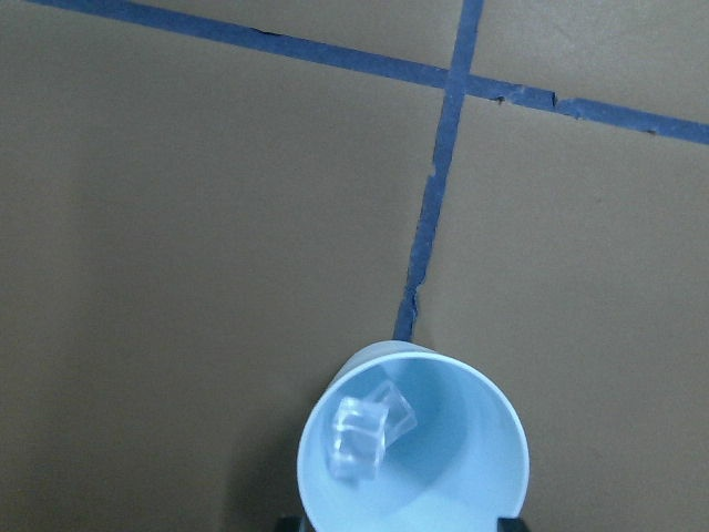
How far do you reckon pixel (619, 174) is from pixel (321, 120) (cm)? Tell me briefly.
14.7 centimeters

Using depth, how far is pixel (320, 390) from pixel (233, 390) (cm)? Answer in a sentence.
It's about 4.3 centimeters.

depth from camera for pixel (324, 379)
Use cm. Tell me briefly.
About 25.0 centimeters.

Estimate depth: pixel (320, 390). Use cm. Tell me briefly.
About 25.0 centimeters from the camera.

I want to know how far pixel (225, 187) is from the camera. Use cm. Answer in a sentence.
It's roughly 24.7 centimeters from the lens.

